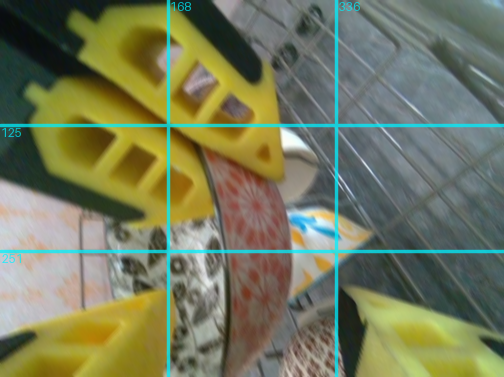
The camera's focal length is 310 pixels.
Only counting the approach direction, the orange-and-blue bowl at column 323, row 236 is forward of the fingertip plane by 9.3 centimetres.
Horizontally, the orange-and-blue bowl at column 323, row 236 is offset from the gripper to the right.
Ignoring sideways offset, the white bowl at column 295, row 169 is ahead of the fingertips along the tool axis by 19.4 centimetres.
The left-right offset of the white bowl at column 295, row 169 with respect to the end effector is 3.9 centimetres right.
